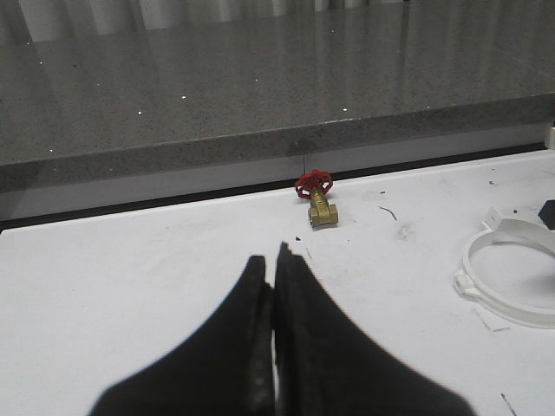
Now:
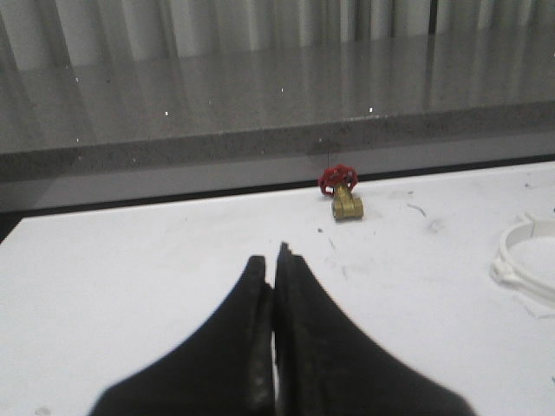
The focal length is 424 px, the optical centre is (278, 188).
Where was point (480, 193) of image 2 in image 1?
[448, 192]
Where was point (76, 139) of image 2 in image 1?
[50, 149]
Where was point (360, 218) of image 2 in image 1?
[335, 225]
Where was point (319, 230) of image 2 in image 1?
[297, 238]
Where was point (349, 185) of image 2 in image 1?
[324, 187]
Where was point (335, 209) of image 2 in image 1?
[311, 216]
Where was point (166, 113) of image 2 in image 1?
[139, 111]
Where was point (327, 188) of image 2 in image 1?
[303, 191]
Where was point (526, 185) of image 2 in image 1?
[490, 182]
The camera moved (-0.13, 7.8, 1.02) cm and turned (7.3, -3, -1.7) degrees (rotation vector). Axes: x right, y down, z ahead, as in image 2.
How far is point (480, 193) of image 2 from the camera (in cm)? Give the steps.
Same point in image 1: (448, 192)
Lens distortion: small
With the camera's turn undone = (448, 192) rotated by (-7.3, 3, 1.7) degrees = (475, 253)
Parallax in y = 253 − 193 = 60 px
Pixels from centre = 253 − 188 = 65 px
Depth = (focal length × move down − pixels from centre × move ahead) ÷ parallax = (424 × 7.8 − 65 × 1.02) ÷ 60 = (3307.2 − 66.3) ÷ 60 = 3240.9 ÷ 60 = 54.0 cm
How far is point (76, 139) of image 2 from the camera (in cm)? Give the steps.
Same point in image 1: (50, 149)
Lens distortion: small
With the camera's turn undone = (50, 149) rotated by (-7.3, 3, 1.7) degrees = (79, 197)
Parallax in y = 197 − 139 = 58 px
Pixels from centre = 197 − 188 = 9 px
Depth = (focal length × move down − pixels from centre × move ahead) ÷ parallax = (424 × 7.8 − 9 × 1.02) ÷ 58 = (3307.2 − 9.18) ÷ 58 = 3298.02 ÷ 58 = 56.9 cm
